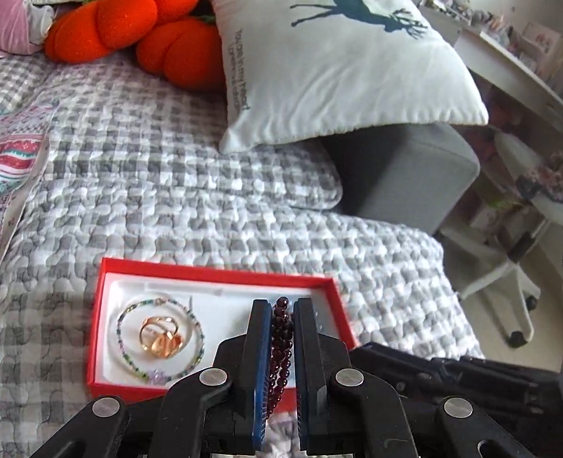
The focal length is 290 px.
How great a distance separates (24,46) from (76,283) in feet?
2.090

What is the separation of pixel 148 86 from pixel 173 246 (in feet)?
1.290

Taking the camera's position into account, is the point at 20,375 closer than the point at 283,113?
Yes

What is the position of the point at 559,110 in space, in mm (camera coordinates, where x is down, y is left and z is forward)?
(-445, -1078, 959)

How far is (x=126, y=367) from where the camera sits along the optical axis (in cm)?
18.8

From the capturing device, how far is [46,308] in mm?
223

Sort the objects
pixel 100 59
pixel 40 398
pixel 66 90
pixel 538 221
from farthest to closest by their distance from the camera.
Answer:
pixel 538 221 → pixel 100 59 → pixel 66 90 → pixel 40 398

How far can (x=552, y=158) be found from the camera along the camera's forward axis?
749mm

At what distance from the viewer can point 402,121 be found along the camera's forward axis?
0.444 meters

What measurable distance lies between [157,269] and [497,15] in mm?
1604

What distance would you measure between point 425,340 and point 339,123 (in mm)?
299

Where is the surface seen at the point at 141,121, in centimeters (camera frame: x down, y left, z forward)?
(-16.0, 21.2, 47.3)

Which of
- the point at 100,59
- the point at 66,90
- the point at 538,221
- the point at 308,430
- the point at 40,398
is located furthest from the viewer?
the point at 538,221

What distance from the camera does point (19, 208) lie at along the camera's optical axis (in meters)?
0.290

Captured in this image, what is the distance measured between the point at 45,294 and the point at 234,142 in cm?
32.5

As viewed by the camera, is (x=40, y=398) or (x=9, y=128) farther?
(x=9, y=128)

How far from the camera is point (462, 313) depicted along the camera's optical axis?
398mm

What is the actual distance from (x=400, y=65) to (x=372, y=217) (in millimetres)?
231

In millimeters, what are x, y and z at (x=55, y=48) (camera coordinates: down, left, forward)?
(-354, 454, 511)

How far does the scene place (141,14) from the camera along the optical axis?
511 mm

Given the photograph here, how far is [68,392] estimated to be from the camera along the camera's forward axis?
0.187 metres

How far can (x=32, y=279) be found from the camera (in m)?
0.236

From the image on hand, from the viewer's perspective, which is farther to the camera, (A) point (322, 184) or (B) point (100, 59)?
(B) point (100, 59)
